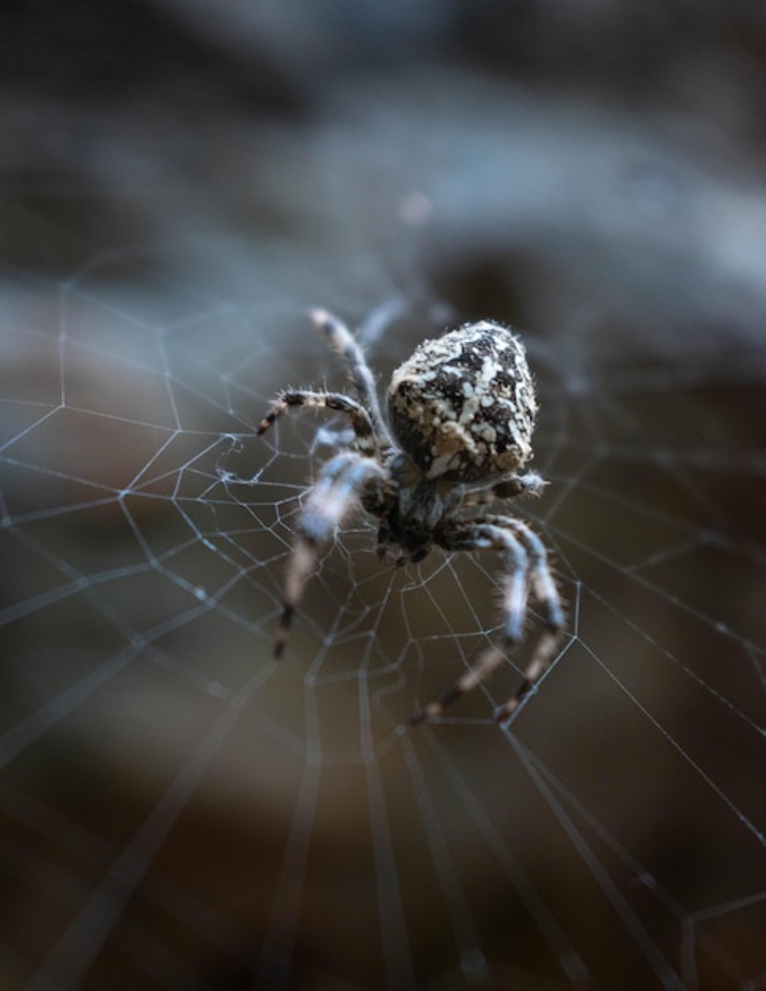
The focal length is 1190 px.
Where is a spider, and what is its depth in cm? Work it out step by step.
Location: (434, 478)
Opposite edges: (329, 314), (507, 719)
Span in pixels = sqrt((507 - 329)^2 + (719 - 314)^2) = 442 px
Real span ≈ 2.5 cm
Depth = focal length * real span / span in pixels = 1190 * 2.5 / 442 = 6.7 cm
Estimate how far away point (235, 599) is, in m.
0.081
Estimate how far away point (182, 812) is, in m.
0.076
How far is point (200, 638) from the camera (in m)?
0.081
